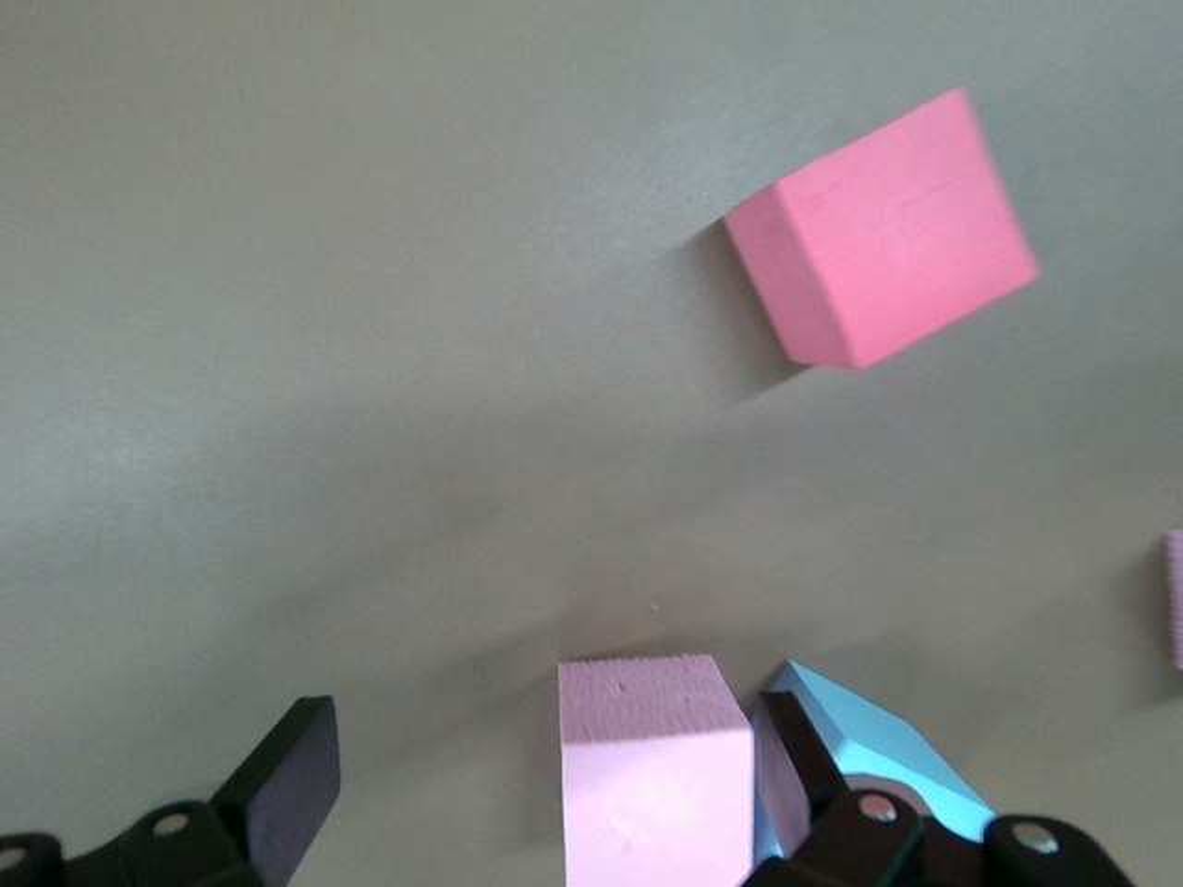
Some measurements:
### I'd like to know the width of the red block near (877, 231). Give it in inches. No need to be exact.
I'd say 3 inches.

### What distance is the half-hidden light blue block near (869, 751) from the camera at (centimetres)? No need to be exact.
Somewhere near 23 centimetres.

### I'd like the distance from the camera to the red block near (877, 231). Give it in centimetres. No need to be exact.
I'd say 20 centimetres.

